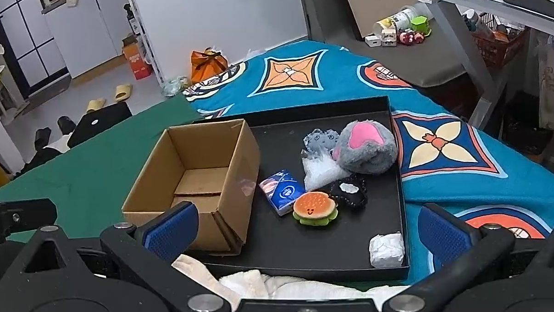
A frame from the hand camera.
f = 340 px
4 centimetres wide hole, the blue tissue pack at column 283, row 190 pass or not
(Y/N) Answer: N
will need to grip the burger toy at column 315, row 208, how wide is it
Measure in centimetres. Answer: Looks like 6.0 centimetres.
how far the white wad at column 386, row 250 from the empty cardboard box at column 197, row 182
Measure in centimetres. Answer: Looks like 33.4 centimetres.
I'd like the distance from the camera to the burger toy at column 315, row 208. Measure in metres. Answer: 0.444 metres from the camera.
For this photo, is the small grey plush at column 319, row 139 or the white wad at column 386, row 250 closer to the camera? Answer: That would be the white wad.
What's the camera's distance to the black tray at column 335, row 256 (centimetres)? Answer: 40.9 centimetres or so.
